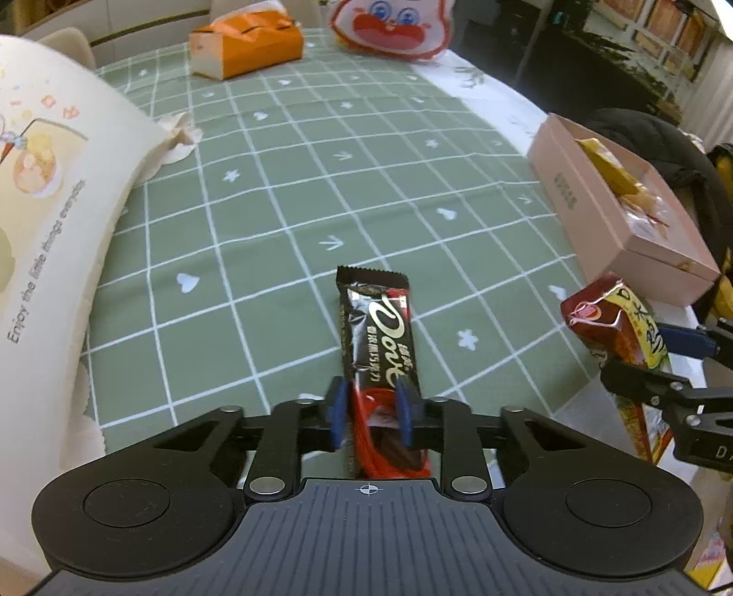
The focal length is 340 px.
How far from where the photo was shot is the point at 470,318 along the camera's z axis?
8.43 inches

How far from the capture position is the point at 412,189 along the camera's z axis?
275 mm

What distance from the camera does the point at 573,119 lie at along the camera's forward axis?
1.64 m

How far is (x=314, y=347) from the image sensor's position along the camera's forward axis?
186 mm

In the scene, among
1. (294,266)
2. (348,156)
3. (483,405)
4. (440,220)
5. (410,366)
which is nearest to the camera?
(410,366)

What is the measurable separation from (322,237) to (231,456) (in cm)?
17.5

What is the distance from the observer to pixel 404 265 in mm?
228

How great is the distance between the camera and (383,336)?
16.8 cm

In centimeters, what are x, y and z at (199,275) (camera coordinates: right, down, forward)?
(-10.6, -1.7, 19.8)

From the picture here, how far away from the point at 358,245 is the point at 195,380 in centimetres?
13.5

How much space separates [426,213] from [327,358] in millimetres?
143

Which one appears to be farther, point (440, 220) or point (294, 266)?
point (440, 220)

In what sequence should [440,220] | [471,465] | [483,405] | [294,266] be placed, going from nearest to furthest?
[471,465], [483,405], [294,266], [440,220]

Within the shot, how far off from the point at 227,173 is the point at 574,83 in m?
2.25

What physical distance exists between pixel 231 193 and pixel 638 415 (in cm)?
31.4

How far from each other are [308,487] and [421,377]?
13.4 centimetres

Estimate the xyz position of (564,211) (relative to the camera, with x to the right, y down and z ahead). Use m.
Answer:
(0.194, -0.090, 0.289)

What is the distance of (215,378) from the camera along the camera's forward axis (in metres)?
0.17

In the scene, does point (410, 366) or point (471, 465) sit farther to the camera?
point (410, 366)

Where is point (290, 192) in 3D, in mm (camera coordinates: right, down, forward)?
(-59, -85, 250)

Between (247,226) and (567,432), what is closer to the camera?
(567,432)

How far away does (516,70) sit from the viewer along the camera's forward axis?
71.63 inches

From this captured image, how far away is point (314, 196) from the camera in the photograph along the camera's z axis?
252 mm
